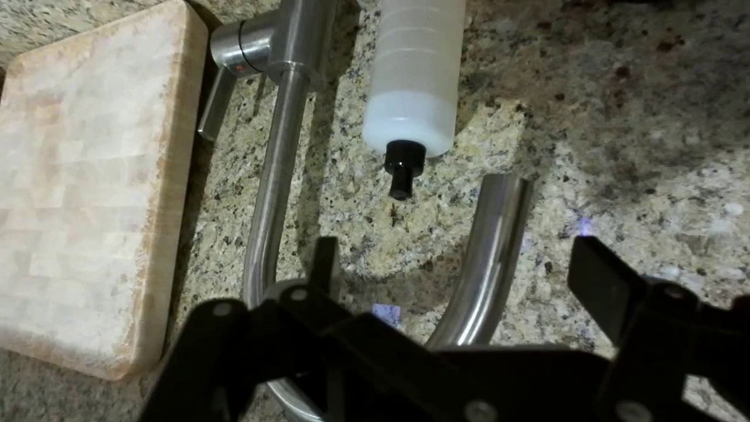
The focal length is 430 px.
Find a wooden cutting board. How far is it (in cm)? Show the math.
Position in the image: (102, 89)
Edge pixels: (60, 365), (110, 23)
Apparent size = sqrt((110 - 60)**2 + (365 - 23)**2) = 346 px
Real size ~ 37.4 cm
Depth = focal length * real size / apparent size = 430 * 37.4 / 346 = 46.5 cm
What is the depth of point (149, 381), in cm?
41.0
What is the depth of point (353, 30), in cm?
42.0
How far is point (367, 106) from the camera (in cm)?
28.7
